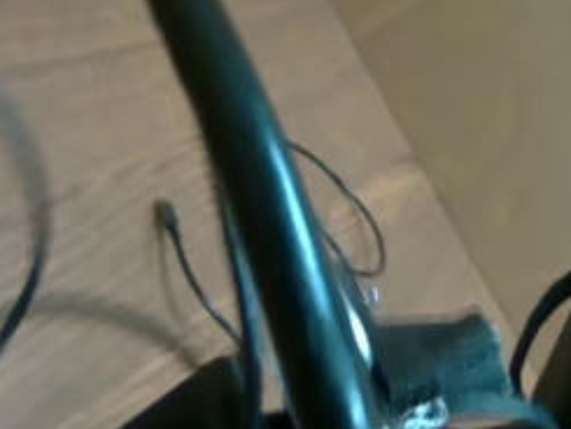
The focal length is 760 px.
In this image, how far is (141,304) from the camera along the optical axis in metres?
0.526

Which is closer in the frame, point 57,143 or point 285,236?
point 285,236

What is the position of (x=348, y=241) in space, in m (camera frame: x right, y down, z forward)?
(0.064, 0.026, 0.749)

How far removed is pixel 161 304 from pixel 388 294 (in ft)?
0.956

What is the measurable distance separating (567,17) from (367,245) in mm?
339

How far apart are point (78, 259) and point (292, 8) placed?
0.457 m

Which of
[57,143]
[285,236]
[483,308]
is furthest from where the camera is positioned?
[483,308]

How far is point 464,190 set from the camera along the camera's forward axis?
3.038 ft

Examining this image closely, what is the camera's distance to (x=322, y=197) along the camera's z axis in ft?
2.438

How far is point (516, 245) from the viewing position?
91.9 centimetres

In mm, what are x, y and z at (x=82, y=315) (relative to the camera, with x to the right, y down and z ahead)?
(-122, 62, 488)

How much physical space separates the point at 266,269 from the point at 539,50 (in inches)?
33.01

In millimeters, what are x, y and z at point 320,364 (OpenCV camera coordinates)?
(3, 12, 62)

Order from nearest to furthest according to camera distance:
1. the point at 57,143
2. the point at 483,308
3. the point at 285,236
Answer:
the point at 285,236, the point at 57,143, the point at 483,308

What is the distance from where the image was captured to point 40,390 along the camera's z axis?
44.8 centimetres

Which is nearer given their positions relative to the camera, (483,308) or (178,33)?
(178,33)

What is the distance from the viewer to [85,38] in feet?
1.924

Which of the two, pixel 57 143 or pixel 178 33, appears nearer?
pixel 178 33

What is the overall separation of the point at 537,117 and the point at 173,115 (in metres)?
0.444

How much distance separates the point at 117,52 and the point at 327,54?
1.063ft

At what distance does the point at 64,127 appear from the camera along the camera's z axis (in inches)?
21.13

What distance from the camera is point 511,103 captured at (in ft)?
2.826

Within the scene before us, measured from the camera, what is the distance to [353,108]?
2.836ft
